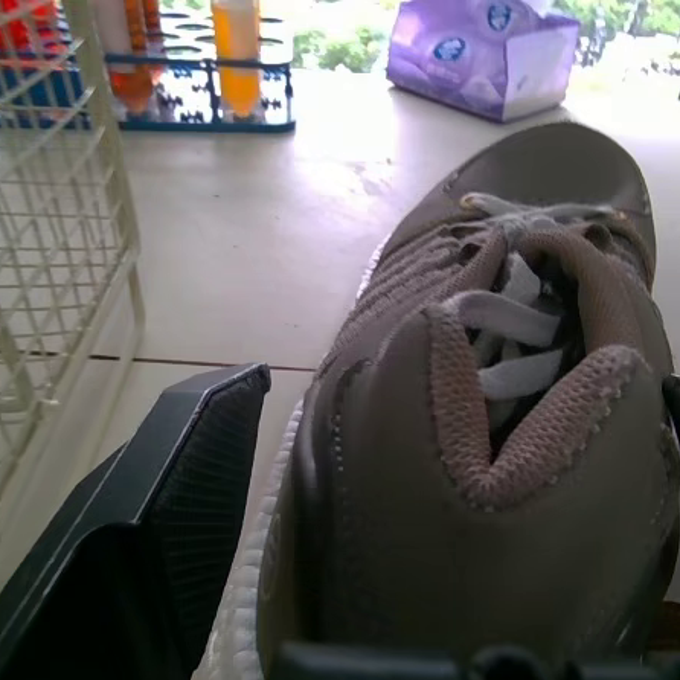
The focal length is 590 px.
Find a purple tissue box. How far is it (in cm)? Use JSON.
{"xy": [494, 60], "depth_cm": 44.1}
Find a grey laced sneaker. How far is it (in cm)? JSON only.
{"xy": [477, 479], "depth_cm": 6.9}
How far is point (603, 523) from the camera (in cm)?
7.2
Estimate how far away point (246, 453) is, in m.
0.09
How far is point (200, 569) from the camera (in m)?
0.07
